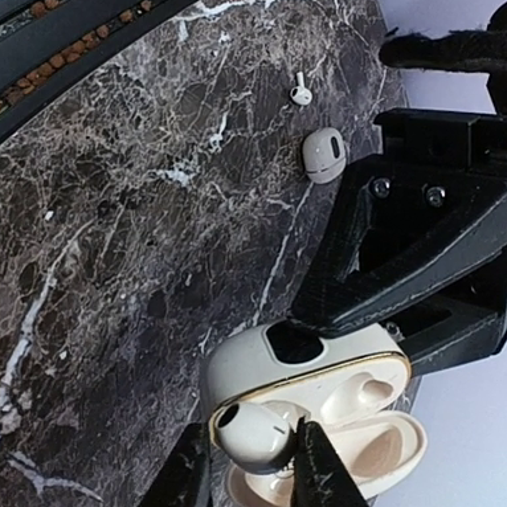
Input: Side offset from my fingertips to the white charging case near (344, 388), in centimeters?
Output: 2.3 cm to the right.
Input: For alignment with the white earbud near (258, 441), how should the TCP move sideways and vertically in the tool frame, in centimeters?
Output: 0.1 cm to the right and 0.3 cm up.
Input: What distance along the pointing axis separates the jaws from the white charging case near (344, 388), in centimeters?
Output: About 1.3 cm.
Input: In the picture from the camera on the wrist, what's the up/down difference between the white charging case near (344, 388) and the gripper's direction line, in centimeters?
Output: 0.3 cm up.
